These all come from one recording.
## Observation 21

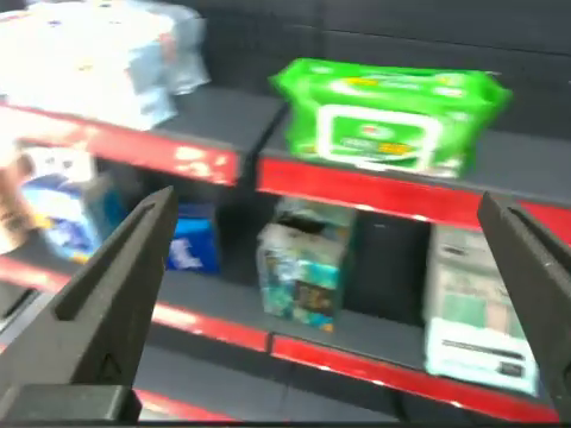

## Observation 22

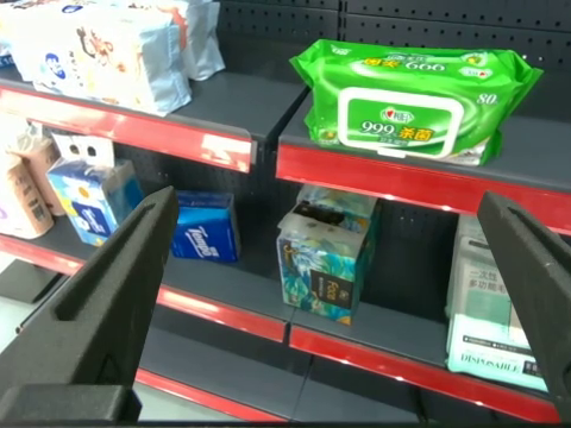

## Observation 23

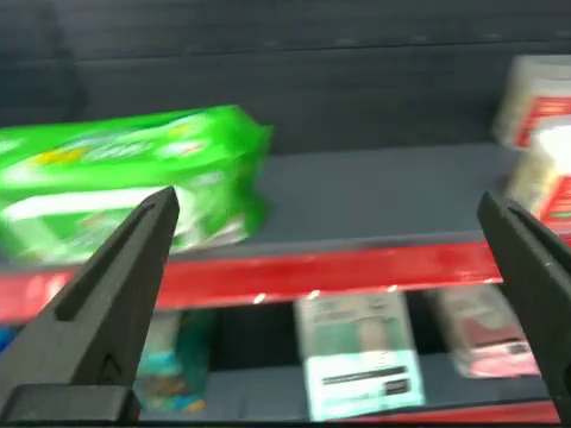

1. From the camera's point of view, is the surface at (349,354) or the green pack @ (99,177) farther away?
The surface at (349,354).
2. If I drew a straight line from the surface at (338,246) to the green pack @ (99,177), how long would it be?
Around 7.6 in.
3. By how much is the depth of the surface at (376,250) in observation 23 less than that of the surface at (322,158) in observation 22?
4.8 in.
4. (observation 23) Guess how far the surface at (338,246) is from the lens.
Around 13.3 in.
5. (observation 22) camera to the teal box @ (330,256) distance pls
Around 25.3 in.
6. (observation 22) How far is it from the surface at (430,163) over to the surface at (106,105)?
Around 17.3 in.
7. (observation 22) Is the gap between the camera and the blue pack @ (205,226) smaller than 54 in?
Yep.
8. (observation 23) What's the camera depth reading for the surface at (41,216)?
Around 11.5 in.
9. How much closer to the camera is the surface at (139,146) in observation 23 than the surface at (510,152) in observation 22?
5.3 in.
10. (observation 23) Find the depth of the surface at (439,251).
Around 13.3 in.
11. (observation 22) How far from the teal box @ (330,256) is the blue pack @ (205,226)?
Around 12.6 in.
